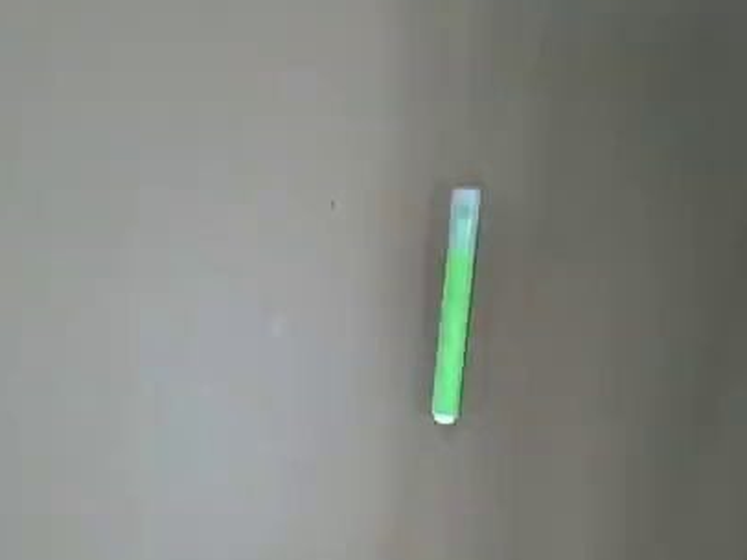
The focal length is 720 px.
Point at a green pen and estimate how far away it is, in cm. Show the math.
Location: (457, 308)
Opposite edges: (444, 424), (467, 186)
Apparent size = √((467 − 444)² + (424 − 186)²) = 239 px
Actual size ≈ 13.5 cm
Depth = focal length × actual size / apparent size = 720 × 13.5 / 239 = 40.7 cm
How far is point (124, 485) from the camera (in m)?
0.435
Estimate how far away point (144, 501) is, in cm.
43.7
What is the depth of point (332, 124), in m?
0.386
